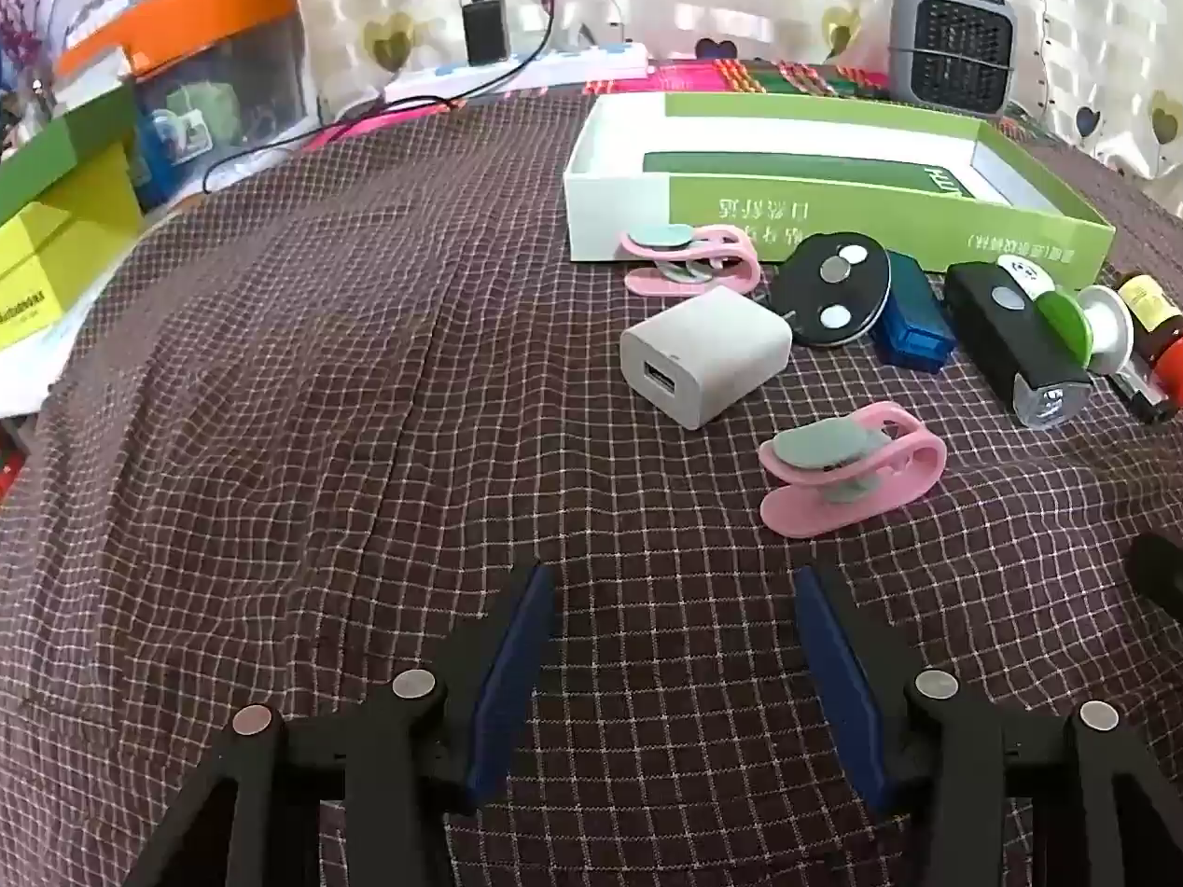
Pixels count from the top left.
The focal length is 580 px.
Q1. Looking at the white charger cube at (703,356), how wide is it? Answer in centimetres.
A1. 4.5

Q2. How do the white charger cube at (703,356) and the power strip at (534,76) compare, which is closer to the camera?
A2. white charger cube

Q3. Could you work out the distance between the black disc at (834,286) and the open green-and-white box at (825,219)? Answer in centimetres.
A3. 3.5

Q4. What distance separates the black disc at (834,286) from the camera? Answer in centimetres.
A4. 18.0

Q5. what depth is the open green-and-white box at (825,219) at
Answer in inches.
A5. 7.8

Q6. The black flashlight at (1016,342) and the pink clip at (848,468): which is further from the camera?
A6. black flashlight

